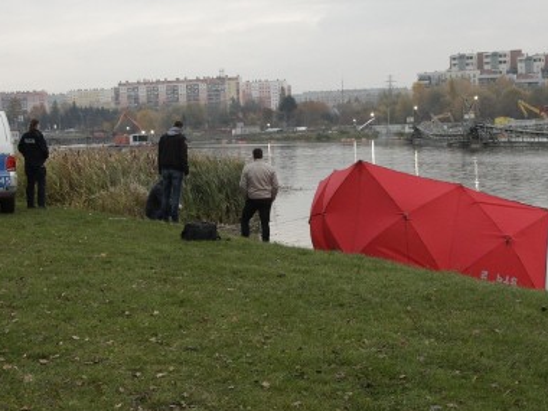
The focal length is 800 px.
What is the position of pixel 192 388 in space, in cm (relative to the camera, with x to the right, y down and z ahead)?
(-60, 134, 592)

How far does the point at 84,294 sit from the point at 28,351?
1.84 meters

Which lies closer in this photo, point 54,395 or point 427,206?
point 54,395

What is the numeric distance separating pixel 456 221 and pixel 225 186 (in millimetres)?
11353

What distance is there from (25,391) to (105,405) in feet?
2.23

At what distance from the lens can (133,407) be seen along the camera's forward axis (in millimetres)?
5584

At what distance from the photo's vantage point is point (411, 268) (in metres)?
10.8

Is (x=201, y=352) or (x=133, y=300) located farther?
(x=133, y=300)

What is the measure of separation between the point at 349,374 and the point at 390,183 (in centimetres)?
843

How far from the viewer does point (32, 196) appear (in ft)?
56.1

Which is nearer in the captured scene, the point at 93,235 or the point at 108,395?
the point at 108,395

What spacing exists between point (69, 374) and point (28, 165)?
37.1 feet

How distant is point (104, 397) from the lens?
574 centimetres

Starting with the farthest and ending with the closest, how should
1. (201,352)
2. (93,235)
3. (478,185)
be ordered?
1. (478,185)
2. (93,235)
3. (201,352)

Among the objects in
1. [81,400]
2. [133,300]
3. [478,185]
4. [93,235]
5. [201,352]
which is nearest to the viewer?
[81,400]

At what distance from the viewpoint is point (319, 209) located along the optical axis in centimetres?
1559

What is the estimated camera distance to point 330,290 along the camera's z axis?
8.89 m

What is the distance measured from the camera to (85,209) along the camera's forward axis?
18.0 metres

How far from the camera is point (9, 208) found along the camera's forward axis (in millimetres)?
15571

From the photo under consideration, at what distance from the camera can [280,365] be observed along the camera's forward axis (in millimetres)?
6375

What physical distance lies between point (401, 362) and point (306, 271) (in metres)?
3.73

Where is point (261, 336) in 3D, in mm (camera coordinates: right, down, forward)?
(-108, 1159, 7114)

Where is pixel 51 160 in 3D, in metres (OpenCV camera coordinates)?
(-5.81, -1.17, 21.02)
